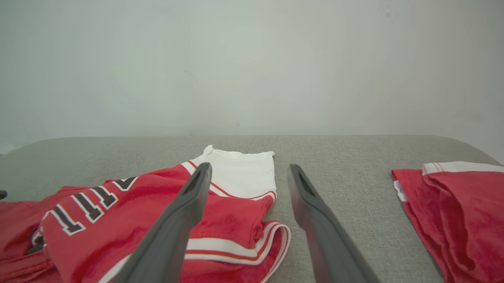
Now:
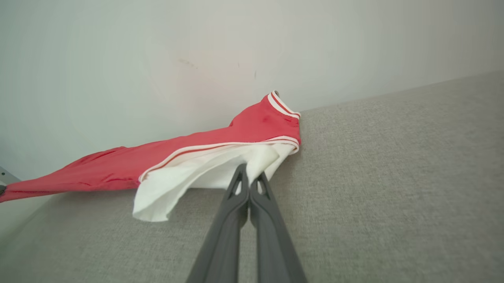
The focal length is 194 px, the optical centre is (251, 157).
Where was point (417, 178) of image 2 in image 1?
[333, 183]
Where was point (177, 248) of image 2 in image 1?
hidden
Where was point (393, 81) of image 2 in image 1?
[341, 127]
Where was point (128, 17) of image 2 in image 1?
[147, 16]
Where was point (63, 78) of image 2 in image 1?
[57, 44]
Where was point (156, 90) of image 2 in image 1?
[152, 82]
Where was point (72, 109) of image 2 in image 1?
[53, 75]
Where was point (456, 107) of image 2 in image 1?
[364, 152]
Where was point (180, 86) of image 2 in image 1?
[176, 85]
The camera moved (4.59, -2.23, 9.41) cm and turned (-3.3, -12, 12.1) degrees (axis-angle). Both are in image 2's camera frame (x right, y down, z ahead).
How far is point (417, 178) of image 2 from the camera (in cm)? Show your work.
Match in image 1: (333, 183)
Lens distortion: too large to triangulate
Depth by eye ≈ 13.2 cm
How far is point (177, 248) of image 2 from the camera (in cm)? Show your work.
Match in image 1: hidden, so can't triangulate
Depth by eye ≈ 15.8 cm
